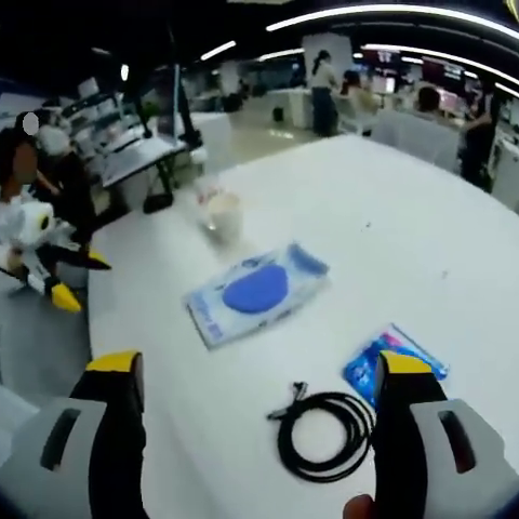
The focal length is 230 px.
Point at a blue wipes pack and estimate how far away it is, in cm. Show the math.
Position in the image: (257, 290)
Endpoints: (196, 322), (320, 260)
Size in the image = sqrt((320 - 196)^2 + (322 - 260)^2) = 139 px
Actual size ≈ 21.4 cm
Depth = focal length * actual size / size in the image = 230 * 21.4 / 139 = 35.4 cm
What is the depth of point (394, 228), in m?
0.428
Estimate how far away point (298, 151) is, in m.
0.807
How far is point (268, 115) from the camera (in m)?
4.379
